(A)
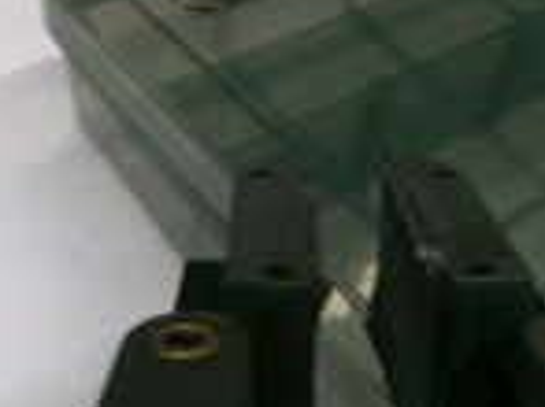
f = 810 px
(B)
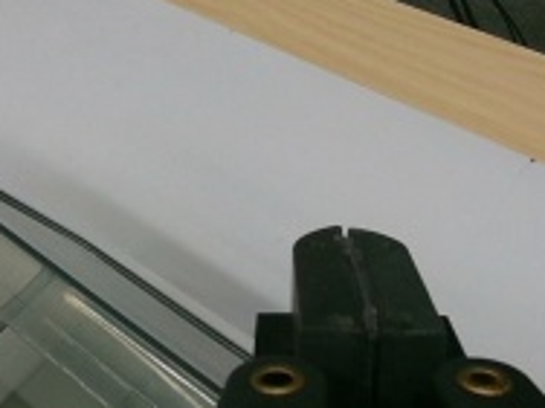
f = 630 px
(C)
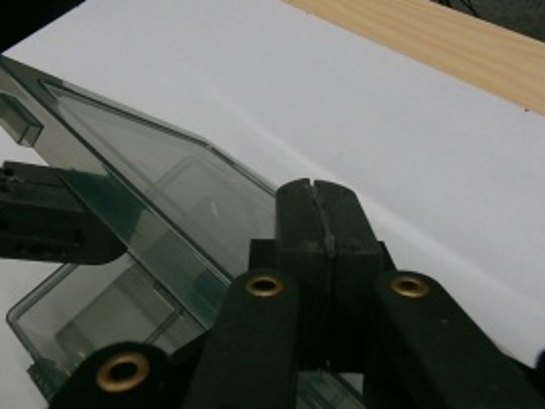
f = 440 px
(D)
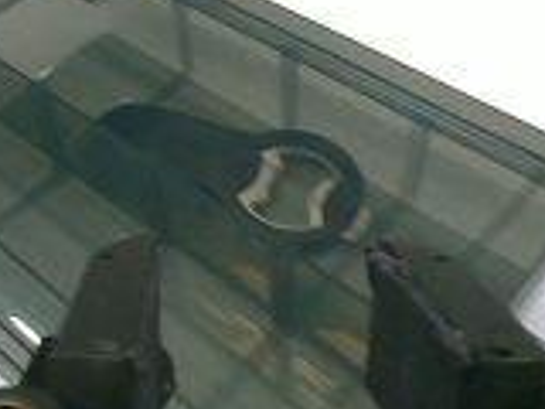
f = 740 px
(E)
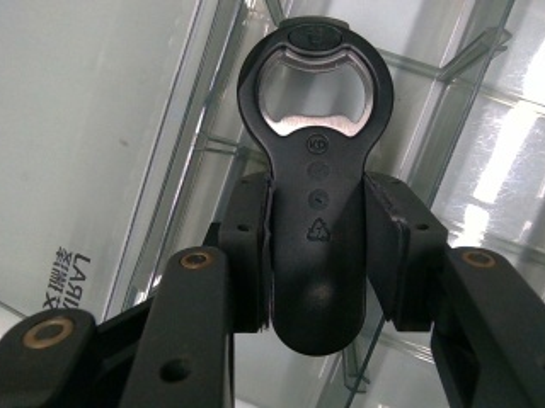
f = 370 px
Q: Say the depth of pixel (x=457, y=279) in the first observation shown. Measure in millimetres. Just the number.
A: 79
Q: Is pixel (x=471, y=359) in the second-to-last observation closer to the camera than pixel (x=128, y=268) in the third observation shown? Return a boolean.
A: True
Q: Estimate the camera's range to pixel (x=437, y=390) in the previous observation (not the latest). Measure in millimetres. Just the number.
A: 82
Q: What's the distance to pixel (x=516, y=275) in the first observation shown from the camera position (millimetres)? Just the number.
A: 80
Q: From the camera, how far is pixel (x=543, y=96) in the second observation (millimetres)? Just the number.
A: 369
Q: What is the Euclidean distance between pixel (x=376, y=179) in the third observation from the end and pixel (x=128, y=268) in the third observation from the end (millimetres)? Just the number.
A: 166
